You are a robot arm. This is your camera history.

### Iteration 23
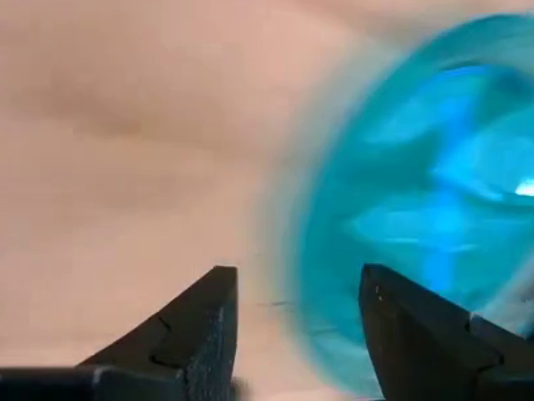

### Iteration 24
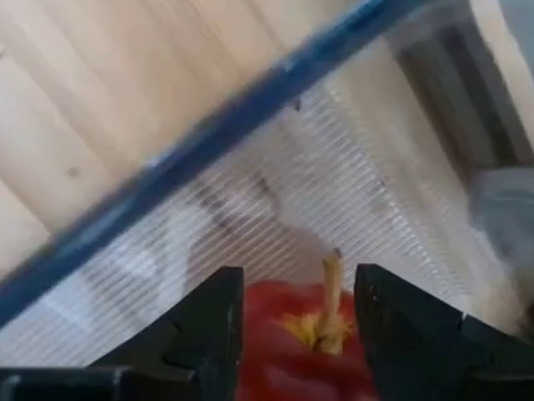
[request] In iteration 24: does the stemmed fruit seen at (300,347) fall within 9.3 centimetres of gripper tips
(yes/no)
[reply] yes
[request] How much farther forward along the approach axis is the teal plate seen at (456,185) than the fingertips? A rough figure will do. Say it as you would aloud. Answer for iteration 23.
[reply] seven centimetres
